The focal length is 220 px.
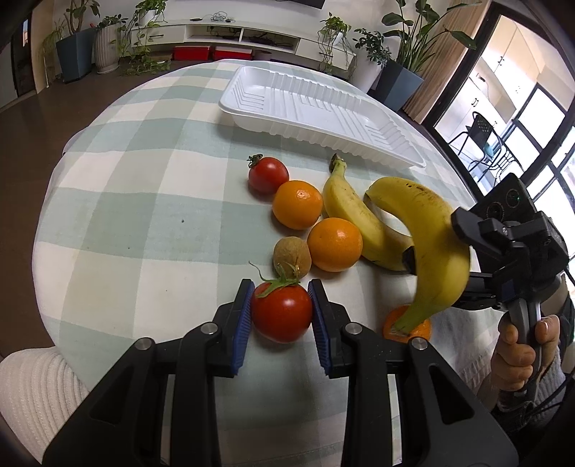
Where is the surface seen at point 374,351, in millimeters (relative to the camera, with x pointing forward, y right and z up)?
(63, 32, -41)

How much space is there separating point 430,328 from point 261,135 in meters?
0.26

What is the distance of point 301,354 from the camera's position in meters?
0.13

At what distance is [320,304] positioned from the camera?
0.10m

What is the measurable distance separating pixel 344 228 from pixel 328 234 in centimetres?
1.3

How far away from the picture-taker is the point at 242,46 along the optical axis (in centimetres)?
153.9

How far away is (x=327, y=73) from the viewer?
1739 millimetres

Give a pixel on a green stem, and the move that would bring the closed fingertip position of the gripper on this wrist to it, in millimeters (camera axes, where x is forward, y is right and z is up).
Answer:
(279,283), offset (-20, 0, 8)

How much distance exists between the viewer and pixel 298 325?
10.1cm

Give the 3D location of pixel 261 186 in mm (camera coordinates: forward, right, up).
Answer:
(182, -15, 37)

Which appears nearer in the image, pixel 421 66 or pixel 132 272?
pixel 132 272

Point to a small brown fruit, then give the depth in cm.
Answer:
[291, 257], 14.0 cm

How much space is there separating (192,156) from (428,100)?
289.6 centimetres

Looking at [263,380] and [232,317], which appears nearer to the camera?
[232,317]

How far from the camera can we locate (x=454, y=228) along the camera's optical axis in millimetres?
99

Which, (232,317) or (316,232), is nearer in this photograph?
(232,317)

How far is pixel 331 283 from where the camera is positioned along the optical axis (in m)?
0.17

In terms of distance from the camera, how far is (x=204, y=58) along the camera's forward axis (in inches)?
62.50

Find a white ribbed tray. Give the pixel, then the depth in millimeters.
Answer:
[316,108], 336 millimeters

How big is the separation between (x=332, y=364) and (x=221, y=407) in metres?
0.08
